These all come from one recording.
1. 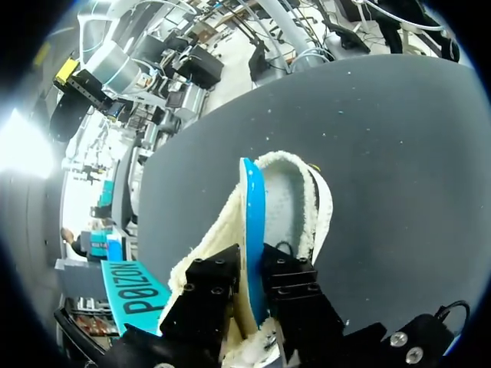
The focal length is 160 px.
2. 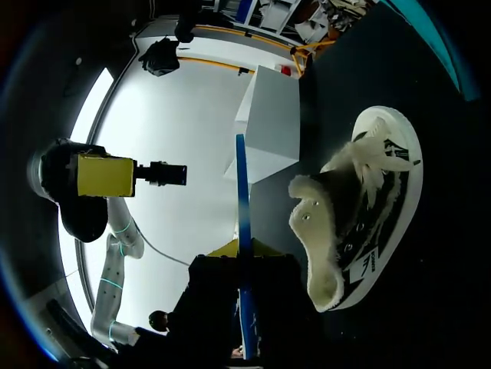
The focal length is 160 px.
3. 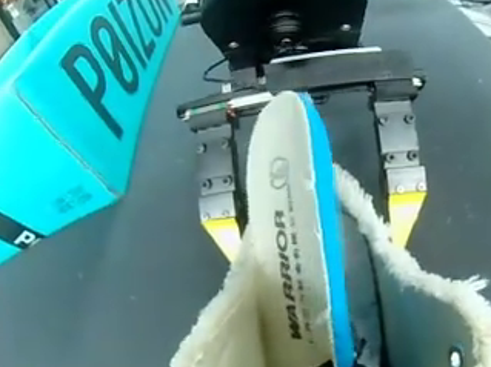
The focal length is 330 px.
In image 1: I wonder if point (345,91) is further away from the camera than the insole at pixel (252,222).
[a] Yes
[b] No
[a] Yes
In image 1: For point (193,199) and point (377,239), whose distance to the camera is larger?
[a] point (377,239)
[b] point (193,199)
[b] point (193,199)
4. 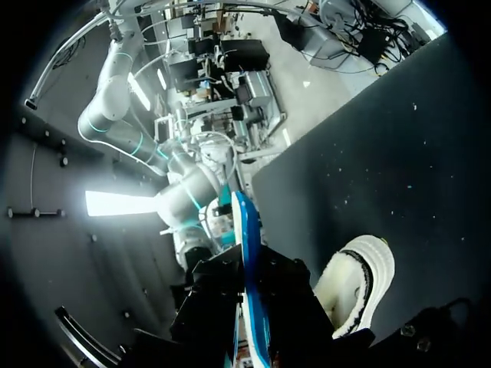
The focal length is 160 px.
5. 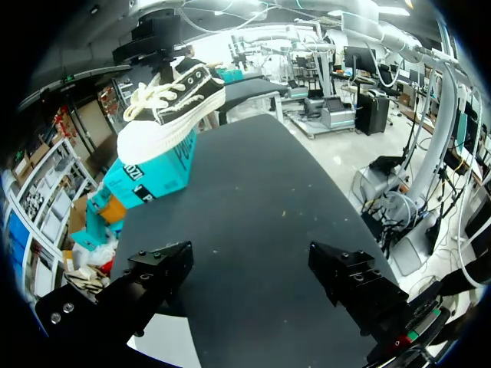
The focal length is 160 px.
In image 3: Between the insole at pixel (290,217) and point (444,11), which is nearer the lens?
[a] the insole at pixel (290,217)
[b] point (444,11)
[a] the insole at pixel (290,217)
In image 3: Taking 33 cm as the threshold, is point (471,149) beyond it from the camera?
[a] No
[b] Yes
[a] No
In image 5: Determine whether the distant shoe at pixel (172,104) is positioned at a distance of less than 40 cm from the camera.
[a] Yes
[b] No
[a] Yes
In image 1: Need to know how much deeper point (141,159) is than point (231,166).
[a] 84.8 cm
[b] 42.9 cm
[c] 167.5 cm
[a] 84.8 cm
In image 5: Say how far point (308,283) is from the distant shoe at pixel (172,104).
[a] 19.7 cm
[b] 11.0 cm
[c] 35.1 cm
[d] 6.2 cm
[c] 35.1 cm
